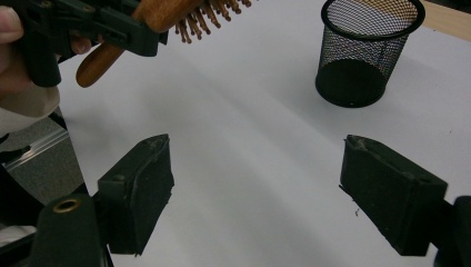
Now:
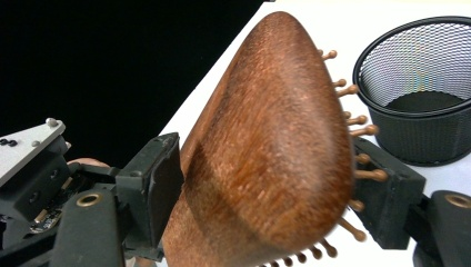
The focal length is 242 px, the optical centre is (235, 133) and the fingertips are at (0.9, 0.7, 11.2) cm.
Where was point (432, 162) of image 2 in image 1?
[349, 104]
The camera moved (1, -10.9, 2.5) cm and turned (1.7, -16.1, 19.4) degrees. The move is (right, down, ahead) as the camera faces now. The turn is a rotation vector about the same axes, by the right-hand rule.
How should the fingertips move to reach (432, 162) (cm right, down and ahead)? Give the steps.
Same point in image 1: (349, 104)
Lens distortion: small
With the camera's turn undone = (349, 104) rotated by (-1.7, 16.1, -19.4) degrees = (425, 51)
Shift in y = 51 − 162 = -111 px
Pixels from centre = 51 − 133 = -82 px
Depth = (focal length × move down − pixels from centre × move ahead) ÷ shift = (242 × (-10.9) − (-82) × 2.5) ÷ (-111) = (-2637.8 − (-205)) ÷ (-111) = -2432.8 ÷ (-111) = 21.9 cm
Right of the camera ≈ 18.0 cm
Down from the camera ≈ 2.7 cm
From the fingertips = (right, down, depth) − fingertips = (18.0, 2.7, 21.9) − (0.9, 0.7, 11.2) = (17.1, 2.0, 10.7) cm
Between the fingers? no
